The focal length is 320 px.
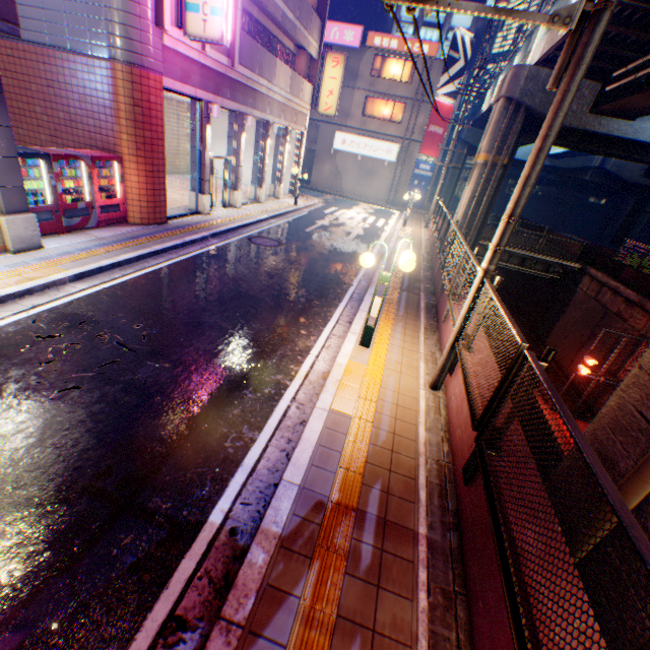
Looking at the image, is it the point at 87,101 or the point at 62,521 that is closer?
the point at 62,521

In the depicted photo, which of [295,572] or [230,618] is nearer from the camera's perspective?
[230,618]

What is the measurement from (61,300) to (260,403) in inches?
195

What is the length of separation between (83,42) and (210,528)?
12.8m

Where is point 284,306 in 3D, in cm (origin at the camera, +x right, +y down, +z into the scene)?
(-105, -49, 847)

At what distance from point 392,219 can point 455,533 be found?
24.6 metres

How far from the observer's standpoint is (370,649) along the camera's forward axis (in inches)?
106

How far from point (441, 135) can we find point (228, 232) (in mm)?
26688

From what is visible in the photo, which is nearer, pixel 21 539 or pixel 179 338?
pixel 21 539

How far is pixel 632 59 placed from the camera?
13234mm

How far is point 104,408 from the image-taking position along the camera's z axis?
179 inches

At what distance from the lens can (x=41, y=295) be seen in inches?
263

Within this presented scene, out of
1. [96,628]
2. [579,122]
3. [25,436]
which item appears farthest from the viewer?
[579,122]

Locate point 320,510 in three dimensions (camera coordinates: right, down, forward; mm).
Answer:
(-51, 2081, 3648)

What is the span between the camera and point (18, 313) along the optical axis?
604 centimetres

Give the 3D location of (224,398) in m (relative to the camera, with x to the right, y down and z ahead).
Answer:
(-1.59, 1.17, 5.16)

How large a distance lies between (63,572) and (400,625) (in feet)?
9.98

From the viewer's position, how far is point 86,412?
4426mm

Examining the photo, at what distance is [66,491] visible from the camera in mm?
3508

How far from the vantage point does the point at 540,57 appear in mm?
15539

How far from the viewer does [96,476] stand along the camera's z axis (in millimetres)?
3703

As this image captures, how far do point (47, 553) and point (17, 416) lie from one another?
202 cm

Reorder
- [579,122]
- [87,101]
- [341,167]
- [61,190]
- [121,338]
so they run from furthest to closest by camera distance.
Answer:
[341,167] > [579,122] > [87,101] > [61,190] > [121,338]
